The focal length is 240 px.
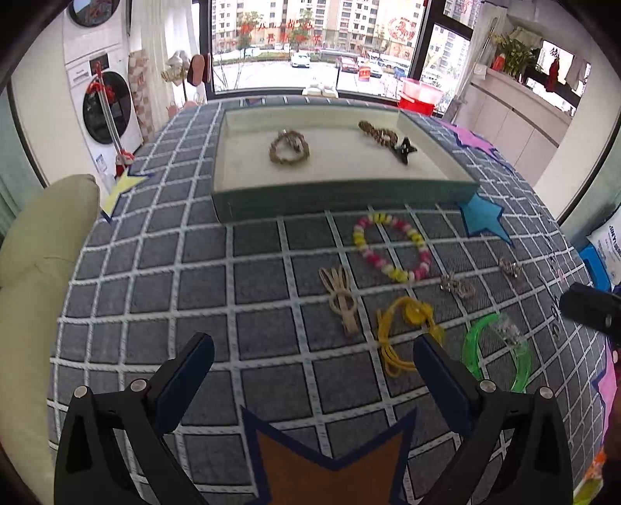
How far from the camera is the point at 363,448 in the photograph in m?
0.106

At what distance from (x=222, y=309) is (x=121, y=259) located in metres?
0.114

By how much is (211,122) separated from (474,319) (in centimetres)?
43.2

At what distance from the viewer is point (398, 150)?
27.1 cm

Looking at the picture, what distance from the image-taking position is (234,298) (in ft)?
0.506

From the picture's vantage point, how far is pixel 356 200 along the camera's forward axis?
8.06 inches

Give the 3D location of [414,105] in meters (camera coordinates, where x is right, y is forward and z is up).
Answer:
(0.790, 1.438, 1.251)

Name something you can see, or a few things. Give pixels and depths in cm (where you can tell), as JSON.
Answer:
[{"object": "brown bracelet", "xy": [288, 147]}, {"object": "yellow cord", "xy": [403, 322]}, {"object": "tray", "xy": [341, 196], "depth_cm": 19.6}]

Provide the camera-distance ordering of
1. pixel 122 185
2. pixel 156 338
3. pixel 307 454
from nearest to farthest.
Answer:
pixel 307 454 → pixel 156 338 → pixel 122 185

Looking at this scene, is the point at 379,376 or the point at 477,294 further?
the point at 477,294

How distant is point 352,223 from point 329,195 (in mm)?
31

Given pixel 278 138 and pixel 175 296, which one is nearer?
pixel 175 296

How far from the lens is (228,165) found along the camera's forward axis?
238 mm

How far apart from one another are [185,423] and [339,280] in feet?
0.459

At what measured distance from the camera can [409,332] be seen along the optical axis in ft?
0.492

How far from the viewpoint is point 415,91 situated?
1.364m

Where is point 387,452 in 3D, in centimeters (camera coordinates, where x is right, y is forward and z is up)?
(4.4, 10.4, -11.0)

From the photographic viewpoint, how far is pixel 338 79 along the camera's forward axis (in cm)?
156.0
